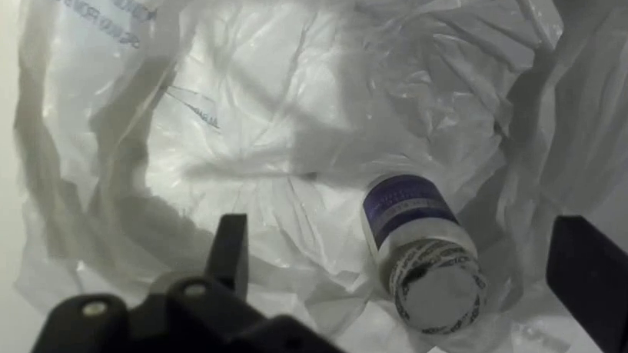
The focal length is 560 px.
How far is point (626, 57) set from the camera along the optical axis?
0.813ft

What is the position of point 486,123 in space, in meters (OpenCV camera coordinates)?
(0.089, -0.028, 0.293)

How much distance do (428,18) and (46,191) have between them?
0.608 feet

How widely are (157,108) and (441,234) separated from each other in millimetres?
145

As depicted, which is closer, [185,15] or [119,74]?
[119,74]

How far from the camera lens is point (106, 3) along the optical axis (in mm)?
210

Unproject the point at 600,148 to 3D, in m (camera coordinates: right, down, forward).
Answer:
(0.141, -0.014, 0.282)

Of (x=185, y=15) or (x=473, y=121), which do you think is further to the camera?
(x=473, y=121)

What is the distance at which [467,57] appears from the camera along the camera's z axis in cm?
27.9

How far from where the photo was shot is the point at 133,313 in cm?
11.4

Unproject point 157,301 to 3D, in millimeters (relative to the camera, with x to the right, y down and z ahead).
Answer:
(-33, 26, 119)

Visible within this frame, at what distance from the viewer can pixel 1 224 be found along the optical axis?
0.311 metres

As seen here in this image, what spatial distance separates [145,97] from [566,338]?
282 mm

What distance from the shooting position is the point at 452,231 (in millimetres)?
247

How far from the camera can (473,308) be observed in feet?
0.800

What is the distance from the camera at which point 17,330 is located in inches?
13.49

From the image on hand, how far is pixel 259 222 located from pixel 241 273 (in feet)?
0.532

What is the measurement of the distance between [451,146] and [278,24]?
0.360 ft

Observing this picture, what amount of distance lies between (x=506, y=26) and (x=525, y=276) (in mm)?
133

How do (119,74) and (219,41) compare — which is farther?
(219,41)

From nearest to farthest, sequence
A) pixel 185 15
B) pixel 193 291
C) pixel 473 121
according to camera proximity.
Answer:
pixel 193 291 < pixel 185 15 < pixel 473 121

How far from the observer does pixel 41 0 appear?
206 mm

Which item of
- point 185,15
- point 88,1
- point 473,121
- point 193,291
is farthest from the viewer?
point 473,121
